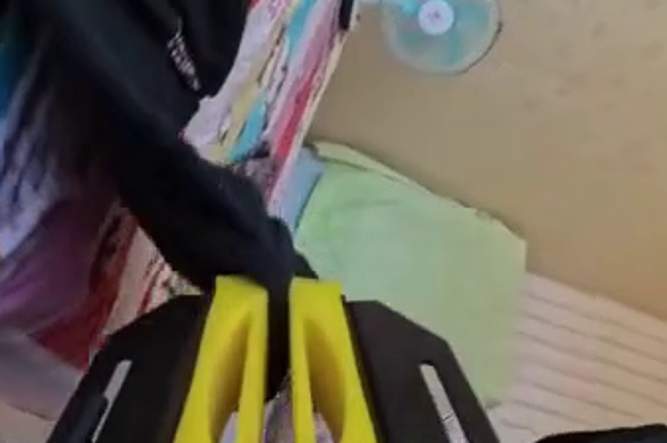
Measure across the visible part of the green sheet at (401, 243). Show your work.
Physical size ≈ 101.2 cm
Edges: (319, 181), (515, 329)
Size in the image = √((515 − 319)² + (329 − 181)²) = 246 px
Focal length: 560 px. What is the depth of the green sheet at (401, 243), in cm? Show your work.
Depth = focal length × physical size / size in the image = 560 × 101.2 / 246 = 230.4 cm
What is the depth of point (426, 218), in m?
2.254
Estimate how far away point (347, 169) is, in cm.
223.1
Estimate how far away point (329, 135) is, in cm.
223.4
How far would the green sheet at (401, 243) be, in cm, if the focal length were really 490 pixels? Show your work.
Depth = focal length × physical size / size in the image = 490 × 101.2 / 246 = 201.6 cm
